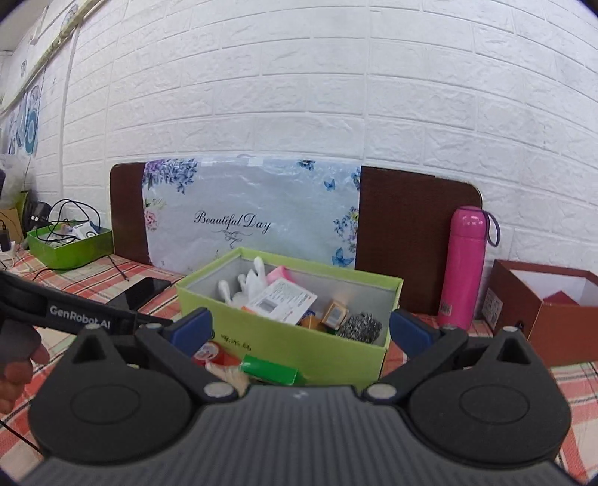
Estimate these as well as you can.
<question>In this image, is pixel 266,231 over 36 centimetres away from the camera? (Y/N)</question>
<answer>Y</answer>
